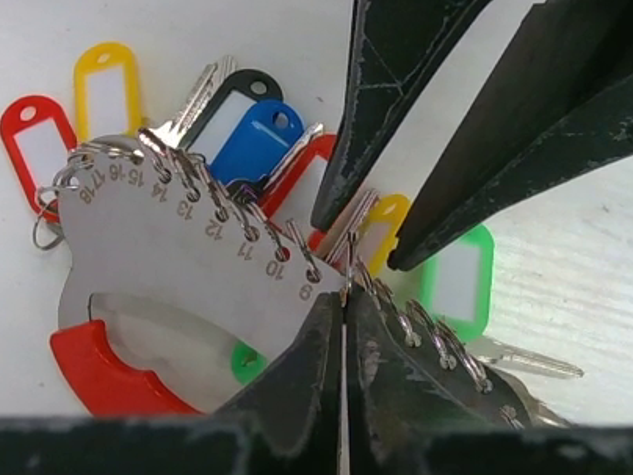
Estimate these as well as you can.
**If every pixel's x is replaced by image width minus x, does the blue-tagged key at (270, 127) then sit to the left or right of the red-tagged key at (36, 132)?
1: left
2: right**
1

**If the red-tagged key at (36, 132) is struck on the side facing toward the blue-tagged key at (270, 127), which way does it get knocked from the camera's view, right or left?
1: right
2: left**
2

